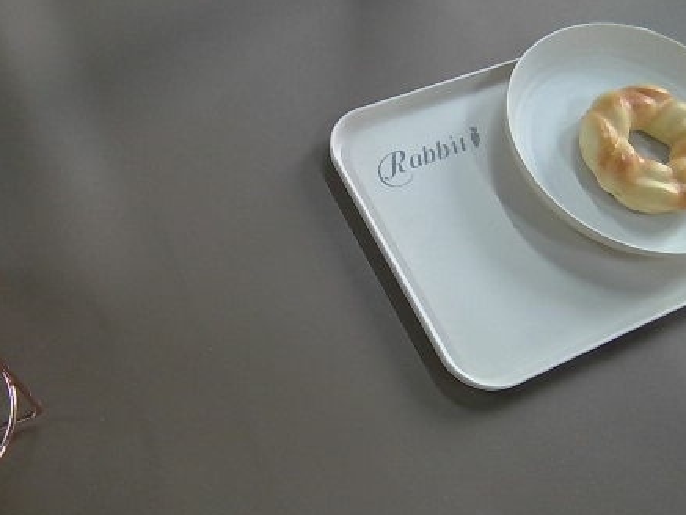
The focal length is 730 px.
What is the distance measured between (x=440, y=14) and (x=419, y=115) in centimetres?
10.4

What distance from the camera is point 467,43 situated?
0.58m

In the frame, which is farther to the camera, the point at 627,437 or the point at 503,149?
the point at 503,149

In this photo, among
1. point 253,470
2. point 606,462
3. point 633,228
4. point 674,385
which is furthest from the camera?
point 633,228

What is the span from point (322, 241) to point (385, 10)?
215 mm

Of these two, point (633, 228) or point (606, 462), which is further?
point (633, 228)

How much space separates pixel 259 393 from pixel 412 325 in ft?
0.35

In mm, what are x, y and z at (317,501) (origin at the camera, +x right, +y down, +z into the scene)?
(-14, 138, 405)

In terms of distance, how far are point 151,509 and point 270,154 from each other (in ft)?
0.81

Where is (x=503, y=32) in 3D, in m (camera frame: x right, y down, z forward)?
(0.127, -0.178, 0.593)

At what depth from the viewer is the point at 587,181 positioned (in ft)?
1.74

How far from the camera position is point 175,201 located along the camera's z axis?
480 mm

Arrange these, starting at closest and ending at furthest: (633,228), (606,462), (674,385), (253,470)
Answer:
(253,470) → (606,462) → (674,385) → (633,228)

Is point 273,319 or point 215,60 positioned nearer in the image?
point 273,319

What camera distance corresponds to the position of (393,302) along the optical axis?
470mm

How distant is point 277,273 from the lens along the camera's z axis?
0.47 m

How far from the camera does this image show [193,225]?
1.555 feet

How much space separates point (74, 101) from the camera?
0.50 metres

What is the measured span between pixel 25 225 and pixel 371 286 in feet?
0.73

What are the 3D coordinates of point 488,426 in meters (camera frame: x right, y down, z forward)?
(0.089, 0.103, 0.441)

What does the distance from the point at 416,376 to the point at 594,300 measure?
0.14 m

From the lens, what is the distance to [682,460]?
449 millimetres

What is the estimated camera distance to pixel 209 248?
46.8 centimetres
